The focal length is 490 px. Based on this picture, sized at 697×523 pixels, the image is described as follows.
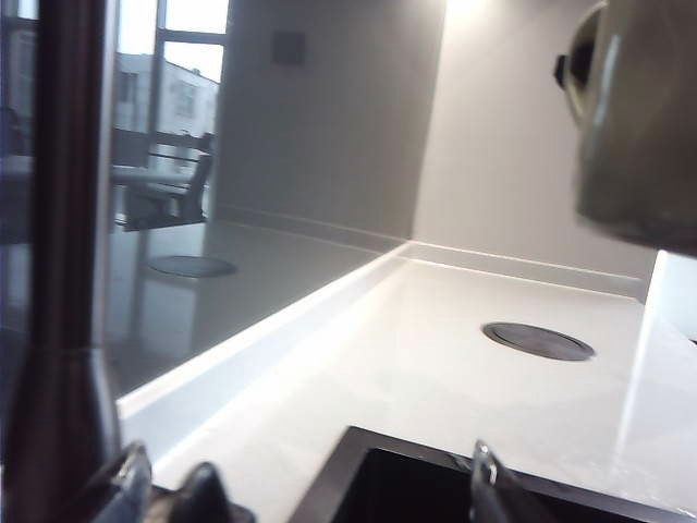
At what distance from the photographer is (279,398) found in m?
0.473

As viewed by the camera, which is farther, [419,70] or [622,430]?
[419,70]

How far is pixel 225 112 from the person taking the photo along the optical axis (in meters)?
0.415

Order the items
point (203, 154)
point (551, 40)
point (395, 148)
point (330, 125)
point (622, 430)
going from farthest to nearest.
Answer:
point (551, 40), point (395, 148), point (330, 125), point (622, 430), point (203, 154)

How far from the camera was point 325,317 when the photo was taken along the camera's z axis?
0.680 meters

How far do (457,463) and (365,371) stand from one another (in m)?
0.191

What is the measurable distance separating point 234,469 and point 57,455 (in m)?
0.208

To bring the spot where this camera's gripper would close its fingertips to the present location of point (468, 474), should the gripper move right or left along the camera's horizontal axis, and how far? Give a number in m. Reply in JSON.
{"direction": "right", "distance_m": 0.094}

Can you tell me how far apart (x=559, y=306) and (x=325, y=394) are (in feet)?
2.342

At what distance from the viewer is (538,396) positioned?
55.8 centimetres

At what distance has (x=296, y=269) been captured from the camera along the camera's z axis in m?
0.613

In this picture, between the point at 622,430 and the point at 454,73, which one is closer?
the point at 622,430

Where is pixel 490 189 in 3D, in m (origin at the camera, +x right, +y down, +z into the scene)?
(0.348, -0.194, 1.298)

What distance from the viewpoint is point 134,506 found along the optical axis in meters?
0.090

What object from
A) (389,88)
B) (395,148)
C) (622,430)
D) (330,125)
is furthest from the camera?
(395,148)

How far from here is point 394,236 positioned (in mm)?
1161

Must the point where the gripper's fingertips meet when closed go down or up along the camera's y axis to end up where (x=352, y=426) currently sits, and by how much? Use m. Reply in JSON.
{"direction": "down", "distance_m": 0.104}

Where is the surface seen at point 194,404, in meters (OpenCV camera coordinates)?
(-0.128, 0.111, 0.389)

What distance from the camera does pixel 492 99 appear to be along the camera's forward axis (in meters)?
1.264

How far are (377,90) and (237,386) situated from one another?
1.865ft

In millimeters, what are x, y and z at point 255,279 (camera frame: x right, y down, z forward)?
(-106, 17, 511)

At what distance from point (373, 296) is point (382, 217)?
17.9 cm

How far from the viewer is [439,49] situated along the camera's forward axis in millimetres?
1264

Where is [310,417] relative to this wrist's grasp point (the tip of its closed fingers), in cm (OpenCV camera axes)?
(-3.3, 10.1, 34.9)

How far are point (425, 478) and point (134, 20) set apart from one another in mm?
376

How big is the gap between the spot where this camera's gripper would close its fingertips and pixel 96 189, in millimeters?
118

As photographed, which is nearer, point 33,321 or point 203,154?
point 33,321
